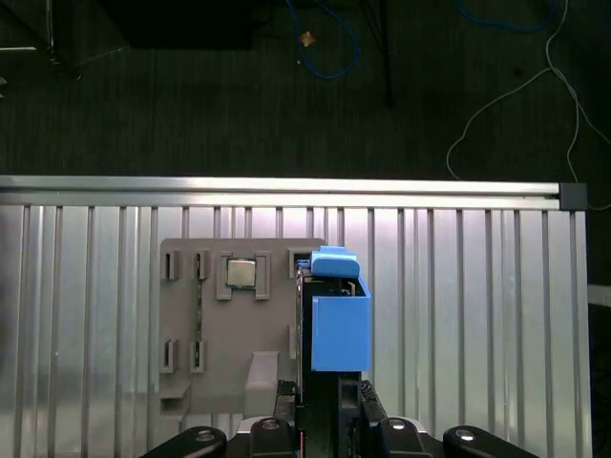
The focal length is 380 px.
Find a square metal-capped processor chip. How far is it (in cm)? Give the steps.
Position in the image: (241, 269)
Edge pixels: (226, 273), (255, 273)
Size in pixels = 255 − 226 = 29 px
Actual size ≈ 3.5 cm
Distance = focal length × actual size / size in pixels = 380 × 3.5 / 29 = 45.9 cm
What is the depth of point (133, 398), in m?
0.46
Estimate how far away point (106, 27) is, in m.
1.30
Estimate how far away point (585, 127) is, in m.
1.39
